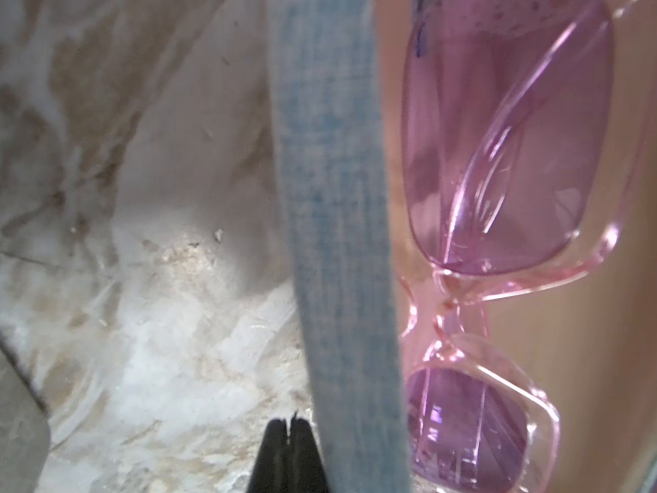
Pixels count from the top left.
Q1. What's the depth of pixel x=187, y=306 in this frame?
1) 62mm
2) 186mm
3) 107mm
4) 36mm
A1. 3

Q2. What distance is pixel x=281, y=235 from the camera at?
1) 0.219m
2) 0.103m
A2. 2

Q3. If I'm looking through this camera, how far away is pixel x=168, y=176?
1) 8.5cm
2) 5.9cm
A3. 1

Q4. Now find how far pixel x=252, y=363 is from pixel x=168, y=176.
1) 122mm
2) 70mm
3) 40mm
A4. 2

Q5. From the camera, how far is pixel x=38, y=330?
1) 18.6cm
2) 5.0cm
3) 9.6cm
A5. 3

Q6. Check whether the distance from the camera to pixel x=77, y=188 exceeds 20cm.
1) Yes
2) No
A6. 2

